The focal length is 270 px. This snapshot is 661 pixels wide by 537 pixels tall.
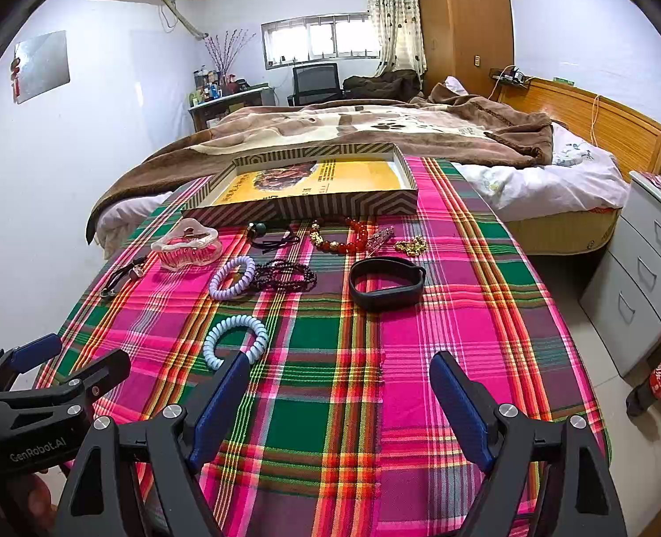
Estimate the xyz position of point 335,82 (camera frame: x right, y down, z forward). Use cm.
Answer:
(3.2, -179.2, 217.6)

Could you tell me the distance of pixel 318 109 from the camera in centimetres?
159.2

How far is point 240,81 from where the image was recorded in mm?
2123

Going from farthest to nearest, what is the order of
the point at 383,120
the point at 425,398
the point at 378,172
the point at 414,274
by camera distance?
the point at 383,120 → the point at 378,172 → the point at 414,274 → the point at 425,398

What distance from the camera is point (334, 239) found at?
0.304 meters

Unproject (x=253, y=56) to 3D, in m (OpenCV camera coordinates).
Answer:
(-0.776, -2.133, 2.038)

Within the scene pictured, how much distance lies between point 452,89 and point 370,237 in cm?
193.4

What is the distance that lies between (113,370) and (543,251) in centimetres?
93.4

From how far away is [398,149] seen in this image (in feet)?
1.447

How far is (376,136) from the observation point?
2.737ft

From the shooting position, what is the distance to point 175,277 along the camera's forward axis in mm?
283

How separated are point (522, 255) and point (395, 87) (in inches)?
91.28

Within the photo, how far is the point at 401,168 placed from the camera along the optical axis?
1.393 feet

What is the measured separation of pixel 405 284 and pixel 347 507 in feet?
0.605

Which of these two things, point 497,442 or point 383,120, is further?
point 383,120

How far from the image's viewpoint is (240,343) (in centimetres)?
20.5

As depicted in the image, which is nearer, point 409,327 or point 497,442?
point 497,442

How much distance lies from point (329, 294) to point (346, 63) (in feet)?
9.091

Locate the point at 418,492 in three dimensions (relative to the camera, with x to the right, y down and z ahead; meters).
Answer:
(0.049, 0.125, 0.108)

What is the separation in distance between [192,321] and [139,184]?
663 millimetres

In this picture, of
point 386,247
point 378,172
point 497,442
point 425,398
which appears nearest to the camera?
point 497,442

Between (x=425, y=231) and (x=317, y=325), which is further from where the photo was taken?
(x=425, y=231)

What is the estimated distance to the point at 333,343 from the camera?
197mm
